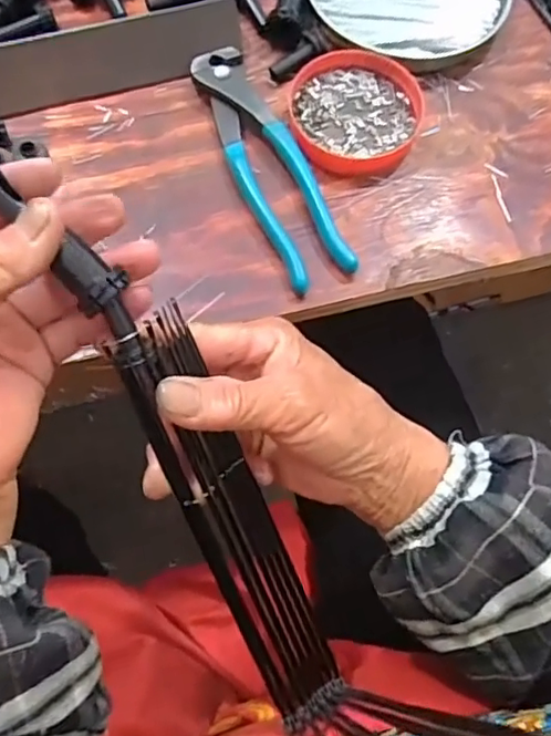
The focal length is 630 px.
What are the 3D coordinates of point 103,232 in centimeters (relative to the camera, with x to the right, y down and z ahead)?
(-7.0, -5.5, 25.9)

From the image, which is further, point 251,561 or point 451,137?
point 451,137

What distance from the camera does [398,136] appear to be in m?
0.386

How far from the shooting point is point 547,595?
274 mm

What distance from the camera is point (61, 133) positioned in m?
0.379

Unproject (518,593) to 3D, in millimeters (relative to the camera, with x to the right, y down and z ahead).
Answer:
(107, 99, 280)

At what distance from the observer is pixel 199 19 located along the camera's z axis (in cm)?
39.9

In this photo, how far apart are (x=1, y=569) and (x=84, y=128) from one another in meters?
0.266

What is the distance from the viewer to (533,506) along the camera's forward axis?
275 mm

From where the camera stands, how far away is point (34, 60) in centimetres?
39.2

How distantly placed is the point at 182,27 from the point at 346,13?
111 millimetres

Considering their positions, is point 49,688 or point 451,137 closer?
point 49,688

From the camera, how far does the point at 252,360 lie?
29.2cm

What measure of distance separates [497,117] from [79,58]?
0.267m

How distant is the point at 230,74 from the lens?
0.384 metres

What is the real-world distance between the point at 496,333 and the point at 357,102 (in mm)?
871

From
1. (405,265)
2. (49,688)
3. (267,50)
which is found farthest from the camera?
(267,50)

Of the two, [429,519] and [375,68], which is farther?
[375,68]

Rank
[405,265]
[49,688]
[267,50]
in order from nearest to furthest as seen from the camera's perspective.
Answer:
[49,688] → [405,265] → [267,50]

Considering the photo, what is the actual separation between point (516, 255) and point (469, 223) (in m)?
0.033

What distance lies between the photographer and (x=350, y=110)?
0.392 m

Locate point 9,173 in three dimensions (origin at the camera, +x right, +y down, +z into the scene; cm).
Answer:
(-10.2, -7.4, 24.2)

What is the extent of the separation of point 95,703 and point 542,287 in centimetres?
112.9
